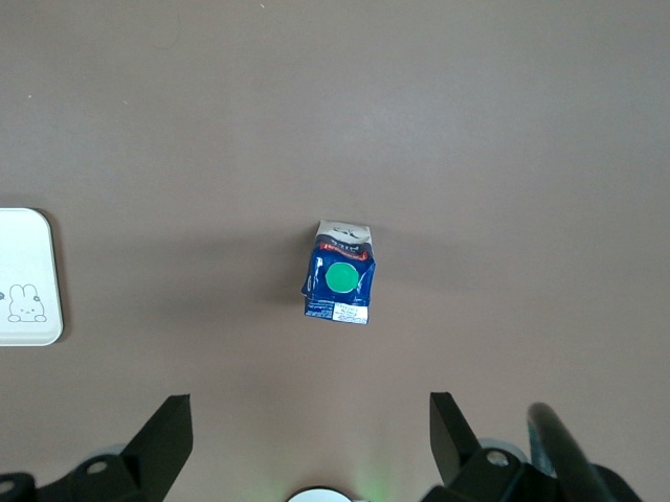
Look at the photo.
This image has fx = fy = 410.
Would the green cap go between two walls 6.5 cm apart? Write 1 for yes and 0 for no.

1

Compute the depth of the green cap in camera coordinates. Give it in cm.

42.6 cm.

